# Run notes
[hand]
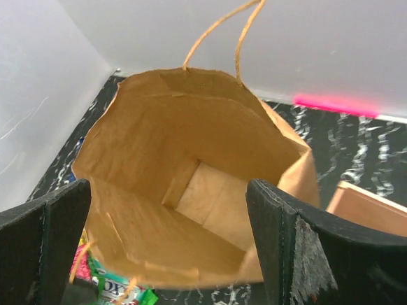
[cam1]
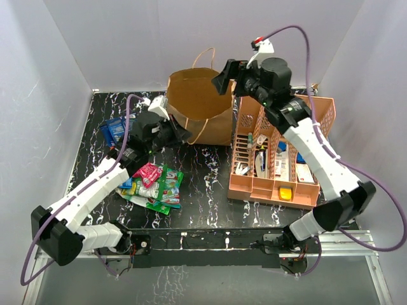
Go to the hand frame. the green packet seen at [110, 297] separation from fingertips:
446 millimetres.
